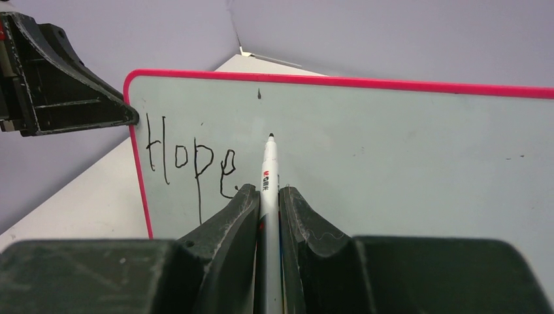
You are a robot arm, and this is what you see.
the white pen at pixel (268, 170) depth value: 157 millimeters.
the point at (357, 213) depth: 218 millimeters.
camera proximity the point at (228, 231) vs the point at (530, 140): The point at (228, 231).
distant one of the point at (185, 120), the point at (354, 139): The point at (185, 120).
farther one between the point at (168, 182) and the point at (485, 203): The point at (168, 182).
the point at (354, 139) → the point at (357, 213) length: 59 millimeters.
